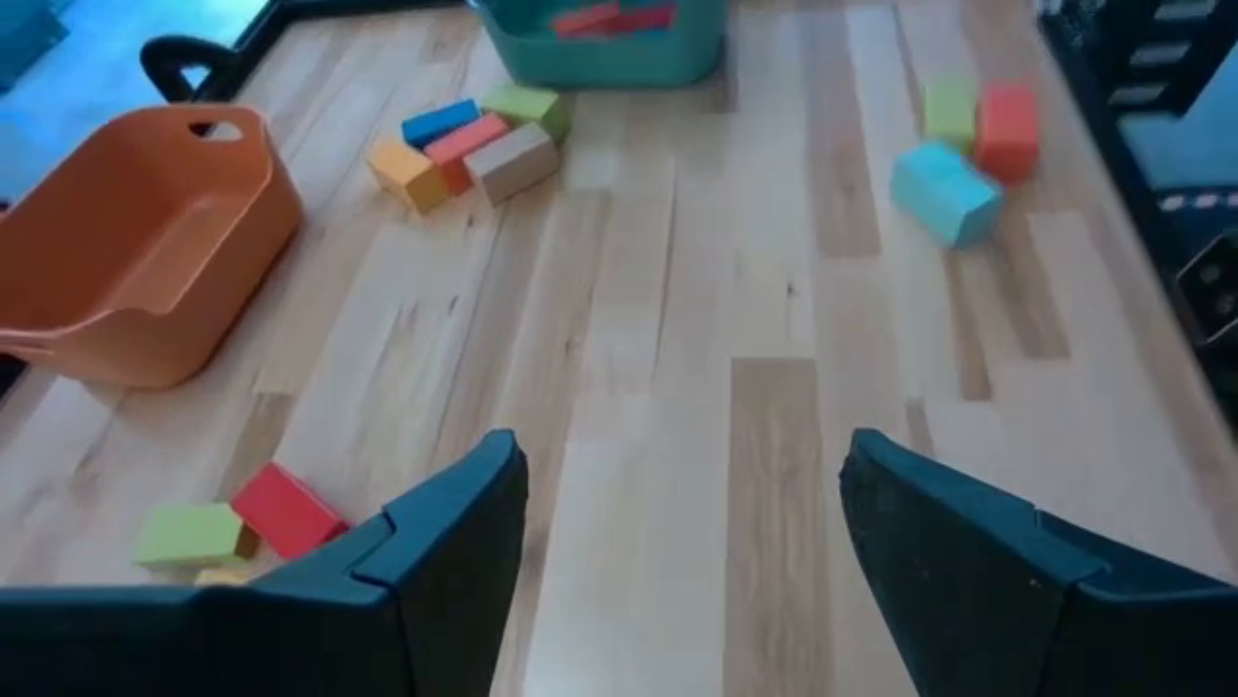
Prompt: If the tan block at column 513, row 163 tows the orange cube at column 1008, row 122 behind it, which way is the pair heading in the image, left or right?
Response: left

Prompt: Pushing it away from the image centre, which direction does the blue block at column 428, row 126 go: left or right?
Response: left

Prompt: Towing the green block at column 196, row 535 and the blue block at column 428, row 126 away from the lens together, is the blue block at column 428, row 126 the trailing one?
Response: no

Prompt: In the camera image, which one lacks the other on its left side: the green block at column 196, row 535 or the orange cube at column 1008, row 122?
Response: the green block

